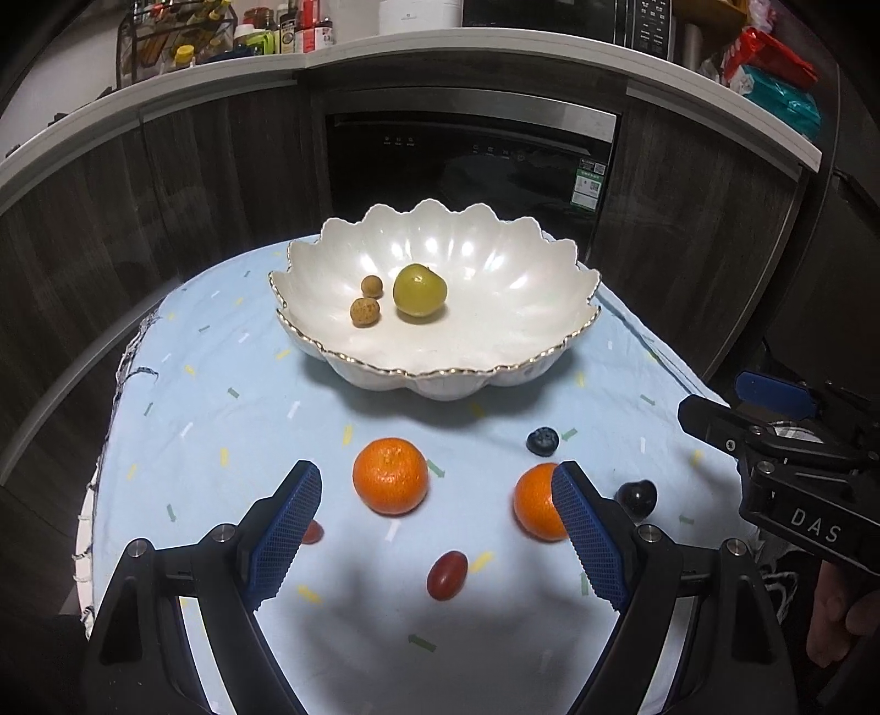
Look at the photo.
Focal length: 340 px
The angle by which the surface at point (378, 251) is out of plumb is 44°.
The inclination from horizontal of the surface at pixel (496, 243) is 49°.
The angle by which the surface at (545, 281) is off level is 51°.
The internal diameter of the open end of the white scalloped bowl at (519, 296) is 0.271 metres.
